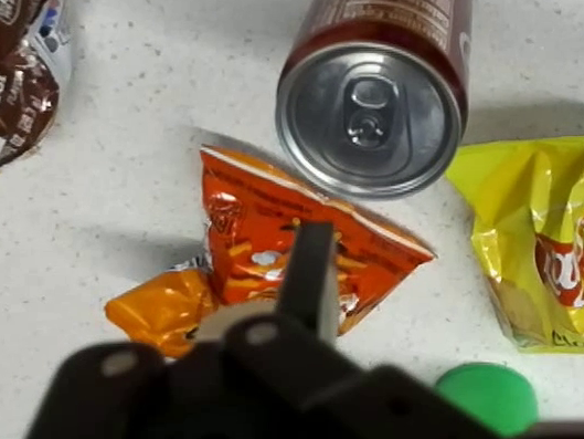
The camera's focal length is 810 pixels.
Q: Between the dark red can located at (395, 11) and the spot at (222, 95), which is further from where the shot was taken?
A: My answer is the spot at (222, 95).
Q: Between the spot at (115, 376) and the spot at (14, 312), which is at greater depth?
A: The spot at (14, 312), it's more distant.
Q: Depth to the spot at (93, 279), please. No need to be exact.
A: About 45 cm from the camera.
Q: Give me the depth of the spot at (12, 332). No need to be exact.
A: The spot at (12, 332) sits about 49 cm away.
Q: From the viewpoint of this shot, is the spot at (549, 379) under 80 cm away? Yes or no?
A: yes
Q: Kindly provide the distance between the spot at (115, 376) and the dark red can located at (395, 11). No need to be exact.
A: My estimate is 15 cm.
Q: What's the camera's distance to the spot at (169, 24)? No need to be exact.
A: I'd say 34 cm.
